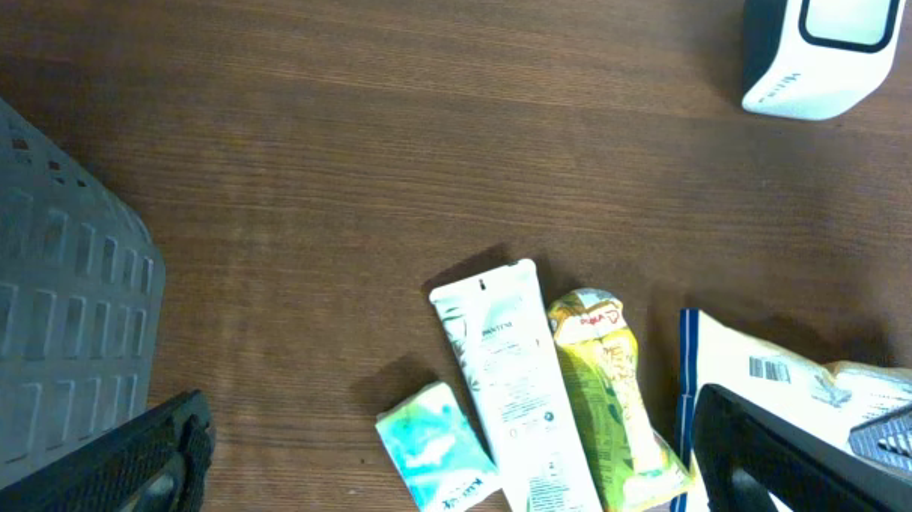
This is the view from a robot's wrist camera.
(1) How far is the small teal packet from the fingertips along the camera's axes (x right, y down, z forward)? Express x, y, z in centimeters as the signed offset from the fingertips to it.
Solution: [-0.6, 10.7, 20.9]
